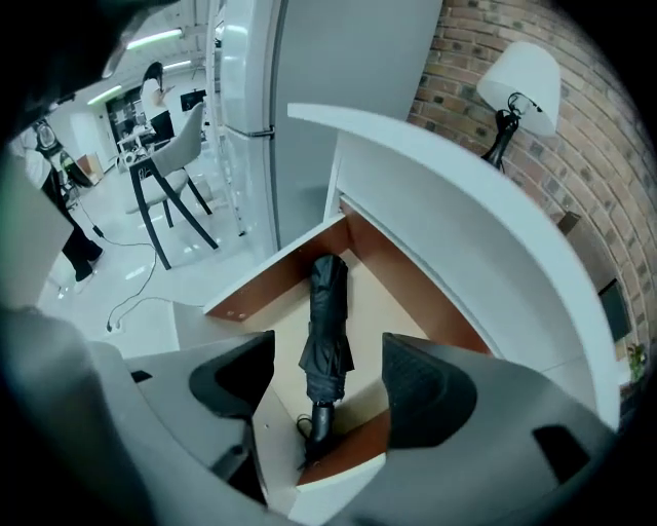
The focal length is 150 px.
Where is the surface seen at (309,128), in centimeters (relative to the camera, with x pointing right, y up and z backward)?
(-4.2, 30.2, -29.3)

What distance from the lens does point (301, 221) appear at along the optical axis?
1.616 ft

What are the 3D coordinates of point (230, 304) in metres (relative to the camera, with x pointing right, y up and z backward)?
(-0.154, -0.070, -0.218)

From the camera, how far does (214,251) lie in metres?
0.838

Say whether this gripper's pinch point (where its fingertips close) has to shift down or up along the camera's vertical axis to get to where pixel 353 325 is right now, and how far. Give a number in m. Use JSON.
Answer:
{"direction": "down", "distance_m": 0.055}

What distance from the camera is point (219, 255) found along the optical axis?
2.710ft

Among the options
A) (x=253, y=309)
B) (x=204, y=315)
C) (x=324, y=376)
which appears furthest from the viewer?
(x=253, y=309)

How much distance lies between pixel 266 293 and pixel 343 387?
192 millimetres

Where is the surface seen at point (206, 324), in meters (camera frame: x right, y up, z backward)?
(-0.183, -0.096, -0.190)

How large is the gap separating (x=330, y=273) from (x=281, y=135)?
304 millimetres

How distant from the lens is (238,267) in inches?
31.60

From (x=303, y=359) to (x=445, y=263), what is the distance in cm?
21.0

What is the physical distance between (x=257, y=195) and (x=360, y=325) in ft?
1.177

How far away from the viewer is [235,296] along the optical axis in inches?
8.40

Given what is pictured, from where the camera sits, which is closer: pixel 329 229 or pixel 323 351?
pixel 323 351

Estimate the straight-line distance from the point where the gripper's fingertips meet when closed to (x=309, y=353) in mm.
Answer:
119

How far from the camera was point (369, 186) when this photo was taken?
0.507ft

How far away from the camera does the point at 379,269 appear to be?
0.248m

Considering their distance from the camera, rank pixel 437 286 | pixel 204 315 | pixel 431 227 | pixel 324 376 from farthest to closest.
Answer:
pixel 204 315 → pixel 324 376 → pixel 437 286 → pixel 431 227

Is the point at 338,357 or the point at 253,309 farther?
the point at 253,309

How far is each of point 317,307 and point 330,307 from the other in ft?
0.061

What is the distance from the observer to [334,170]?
0.185 metres

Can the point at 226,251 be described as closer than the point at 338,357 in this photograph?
No

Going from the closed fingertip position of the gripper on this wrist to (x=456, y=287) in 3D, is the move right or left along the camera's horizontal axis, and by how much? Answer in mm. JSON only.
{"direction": "right", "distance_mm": 126}

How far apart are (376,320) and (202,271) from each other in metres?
0.943

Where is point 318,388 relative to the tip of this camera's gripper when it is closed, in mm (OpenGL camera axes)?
(-5, -116, -64)

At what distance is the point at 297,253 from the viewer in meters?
0.230
